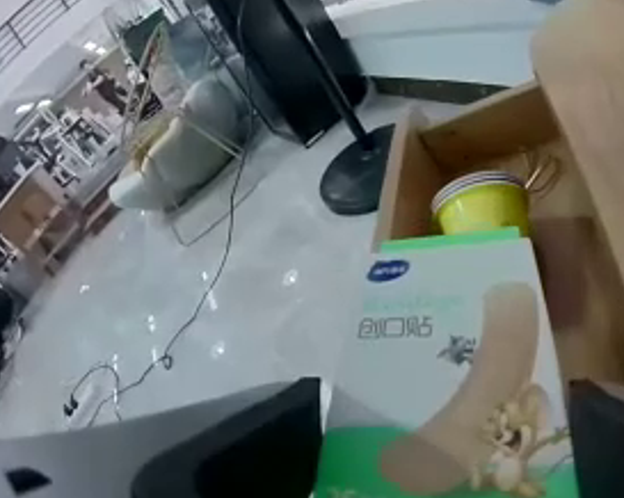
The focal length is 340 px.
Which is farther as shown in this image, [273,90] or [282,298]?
[273,90]

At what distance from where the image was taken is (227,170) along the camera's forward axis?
1.97 meters

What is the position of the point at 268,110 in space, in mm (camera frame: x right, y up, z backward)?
(-232, 652, -1636)

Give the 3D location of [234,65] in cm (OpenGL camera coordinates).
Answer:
(-39.3, 81.6, -150.9)

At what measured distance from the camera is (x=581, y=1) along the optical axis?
222 mm

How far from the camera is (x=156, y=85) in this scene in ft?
10.46

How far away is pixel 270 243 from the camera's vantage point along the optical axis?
122.5cm

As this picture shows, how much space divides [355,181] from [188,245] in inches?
35.78

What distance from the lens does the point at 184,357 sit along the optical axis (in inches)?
44.21

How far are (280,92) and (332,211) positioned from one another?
631 mm

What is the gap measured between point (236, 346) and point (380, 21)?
1149 mm

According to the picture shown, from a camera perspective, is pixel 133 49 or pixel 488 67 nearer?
pixel 488 67

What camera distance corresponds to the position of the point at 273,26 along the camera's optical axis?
1234mm

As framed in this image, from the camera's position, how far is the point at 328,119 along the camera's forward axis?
1531 mm

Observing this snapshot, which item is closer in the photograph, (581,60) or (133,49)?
(581,60)

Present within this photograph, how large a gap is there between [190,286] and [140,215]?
4.456 feet

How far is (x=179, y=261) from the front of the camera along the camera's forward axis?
5.171ft

